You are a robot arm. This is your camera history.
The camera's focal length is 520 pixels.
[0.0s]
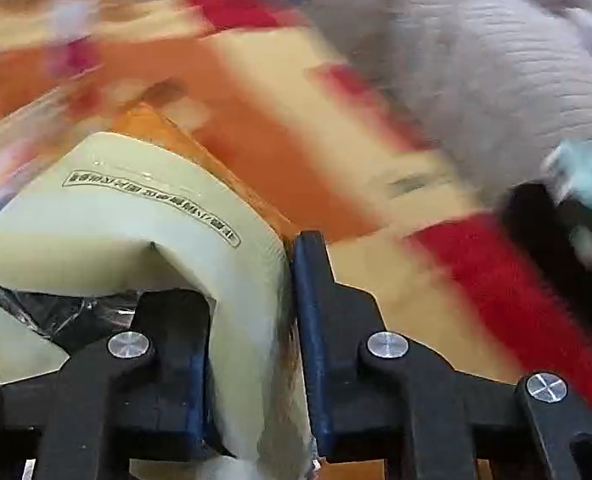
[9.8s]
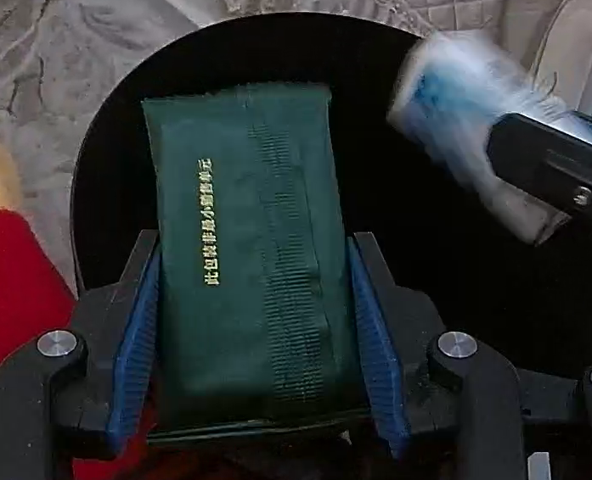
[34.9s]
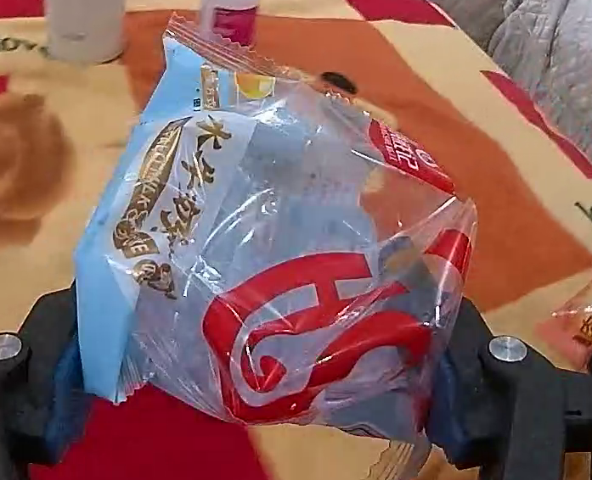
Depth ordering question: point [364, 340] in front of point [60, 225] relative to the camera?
Yes
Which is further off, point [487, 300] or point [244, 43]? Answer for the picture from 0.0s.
Point [244, 43] is the farther one.
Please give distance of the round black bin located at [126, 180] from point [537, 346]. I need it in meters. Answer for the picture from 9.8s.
Estimated: 0.169 metres.
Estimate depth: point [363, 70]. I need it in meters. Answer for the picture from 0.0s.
About 1.346 metres.
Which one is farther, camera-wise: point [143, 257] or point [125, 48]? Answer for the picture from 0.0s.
That's point [125, 48].
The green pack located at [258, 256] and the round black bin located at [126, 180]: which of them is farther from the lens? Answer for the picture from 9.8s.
The round black bin is further away.
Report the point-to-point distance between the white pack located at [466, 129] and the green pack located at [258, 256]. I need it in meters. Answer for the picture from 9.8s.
0.073 metres
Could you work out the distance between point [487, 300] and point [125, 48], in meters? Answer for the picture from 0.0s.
Approximately 0.431 metres.
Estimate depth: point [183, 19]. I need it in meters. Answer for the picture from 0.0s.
0.579 metres or so.
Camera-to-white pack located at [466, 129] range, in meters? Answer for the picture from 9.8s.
Roughly 0.143 metres.
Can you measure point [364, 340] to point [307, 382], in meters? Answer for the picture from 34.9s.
Around 0.012 metres, point to point.
